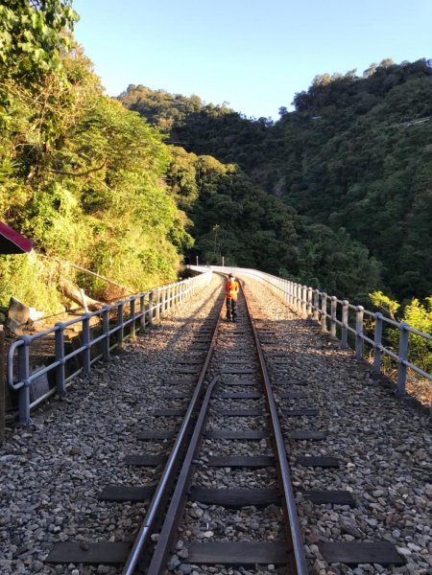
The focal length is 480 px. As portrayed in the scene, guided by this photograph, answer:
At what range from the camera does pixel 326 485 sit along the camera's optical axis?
4.41 metres

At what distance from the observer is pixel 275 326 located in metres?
15.1

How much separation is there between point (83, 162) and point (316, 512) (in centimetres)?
1718

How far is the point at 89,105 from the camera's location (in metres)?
18.5

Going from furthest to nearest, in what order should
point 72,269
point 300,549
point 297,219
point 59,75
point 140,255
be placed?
point 297,219
point 140,255
point 72,269
point 59,75
point 300,549

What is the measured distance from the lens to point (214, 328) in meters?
13.7

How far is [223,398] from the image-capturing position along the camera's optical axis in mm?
7223

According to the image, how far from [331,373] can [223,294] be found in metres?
19.0

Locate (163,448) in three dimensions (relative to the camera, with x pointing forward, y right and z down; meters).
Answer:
(5.31, -0.58, 1.78)

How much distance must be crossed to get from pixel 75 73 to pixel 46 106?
6.48 meters

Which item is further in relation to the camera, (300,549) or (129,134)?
(129,134)

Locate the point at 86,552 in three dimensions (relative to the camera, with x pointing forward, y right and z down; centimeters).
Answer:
(334, -90, 185)

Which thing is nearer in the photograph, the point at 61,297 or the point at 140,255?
the point at 61,297

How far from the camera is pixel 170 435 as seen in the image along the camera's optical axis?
5645 mm

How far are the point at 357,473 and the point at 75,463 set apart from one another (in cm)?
283

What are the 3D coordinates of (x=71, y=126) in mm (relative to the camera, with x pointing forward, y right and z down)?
(18188, -5473, -6091)

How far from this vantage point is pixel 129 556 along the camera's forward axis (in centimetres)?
311

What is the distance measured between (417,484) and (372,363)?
18.4 feet

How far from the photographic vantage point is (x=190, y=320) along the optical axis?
16.1 metres

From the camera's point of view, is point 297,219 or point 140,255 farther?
point 297,219

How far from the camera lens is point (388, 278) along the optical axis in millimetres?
58562

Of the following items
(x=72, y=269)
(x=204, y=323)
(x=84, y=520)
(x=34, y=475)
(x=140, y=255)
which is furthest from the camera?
(x=140, y=255)

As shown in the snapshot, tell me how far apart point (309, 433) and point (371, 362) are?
4.99 meters
